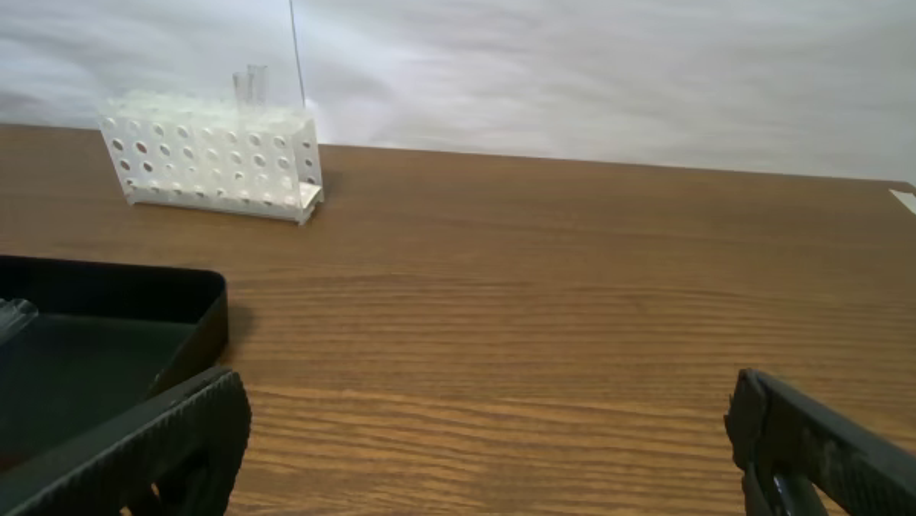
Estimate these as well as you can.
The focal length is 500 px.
Compared with the fingertips, the tray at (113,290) sits off to the side by 25.4 cm left.
Compared with the fingertips, the rack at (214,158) sits off to the side by 24.8 cm left.
For the fingertips to be even with the tray, the arm must advance 20.1 cm.
